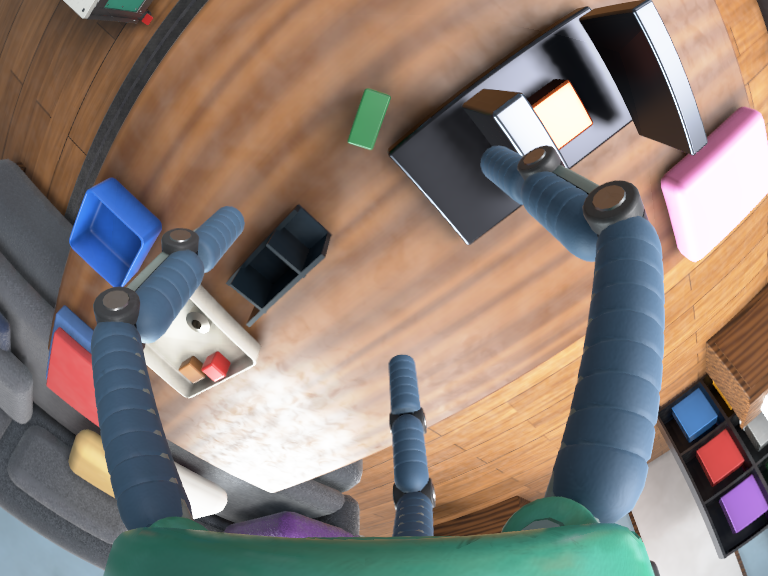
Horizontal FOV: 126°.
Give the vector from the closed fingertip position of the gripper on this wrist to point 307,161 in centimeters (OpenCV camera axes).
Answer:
(-7.2, -11.2, 16.2)

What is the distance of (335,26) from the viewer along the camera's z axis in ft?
0.836

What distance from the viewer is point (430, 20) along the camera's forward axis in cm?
25.3

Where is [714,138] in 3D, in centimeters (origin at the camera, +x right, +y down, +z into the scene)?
(42.3, -19.1, 27.2)

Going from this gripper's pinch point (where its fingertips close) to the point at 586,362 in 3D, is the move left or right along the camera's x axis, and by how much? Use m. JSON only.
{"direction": "right", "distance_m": 0.039}

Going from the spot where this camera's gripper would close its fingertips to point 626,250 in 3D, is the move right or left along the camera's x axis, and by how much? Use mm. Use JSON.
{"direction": "right", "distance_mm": 51}

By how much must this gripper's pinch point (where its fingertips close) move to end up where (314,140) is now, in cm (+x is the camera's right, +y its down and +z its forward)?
(-6.4, -13.0, 15.0)

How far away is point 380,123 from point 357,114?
2.0cm

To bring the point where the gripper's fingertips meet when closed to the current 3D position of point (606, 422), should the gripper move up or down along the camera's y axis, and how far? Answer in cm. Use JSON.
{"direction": "down", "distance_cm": 3.4}

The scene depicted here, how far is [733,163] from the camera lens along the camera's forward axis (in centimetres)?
26.1

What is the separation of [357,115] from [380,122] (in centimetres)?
1.9

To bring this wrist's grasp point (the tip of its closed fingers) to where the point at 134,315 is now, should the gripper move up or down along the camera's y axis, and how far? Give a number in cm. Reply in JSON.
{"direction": "down", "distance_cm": 2.2}

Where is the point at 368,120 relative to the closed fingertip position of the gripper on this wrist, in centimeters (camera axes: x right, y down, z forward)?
(-0.8, -11.8, 8.8)

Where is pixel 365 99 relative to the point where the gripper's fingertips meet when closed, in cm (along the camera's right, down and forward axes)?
(-1.0, -13.3, 7.8)

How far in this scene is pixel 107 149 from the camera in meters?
0.926

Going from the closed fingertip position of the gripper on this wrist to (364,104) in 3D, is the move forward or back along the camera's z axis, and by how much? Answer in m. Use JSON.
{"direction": "forward", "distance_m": 0.080}

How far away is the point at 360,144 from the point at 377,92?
0.045 meters

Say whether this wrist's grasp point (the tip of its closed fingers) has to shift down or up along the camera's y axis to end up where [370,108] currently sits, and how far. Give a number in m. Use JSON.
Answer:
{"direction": "up", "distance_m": 0.126}

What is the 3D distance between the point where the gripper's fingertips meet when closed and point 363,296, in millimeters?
255

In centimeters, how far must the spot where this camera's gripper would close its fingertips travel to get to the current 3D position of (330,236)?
21.2
